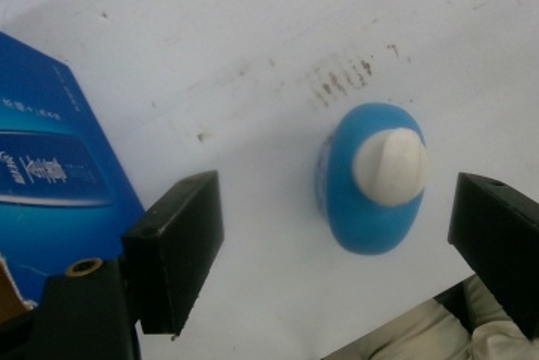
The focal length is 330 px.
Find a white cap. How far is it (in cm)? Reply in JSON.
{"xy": [391, 167], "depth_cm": 13.1}
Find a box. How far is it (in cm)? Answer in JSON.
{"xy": [65, 206], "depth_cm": 22.1}
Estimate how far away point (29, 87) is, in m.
0.245
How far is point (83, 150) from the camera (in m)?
0.273
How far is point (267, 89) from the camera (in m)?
0.324
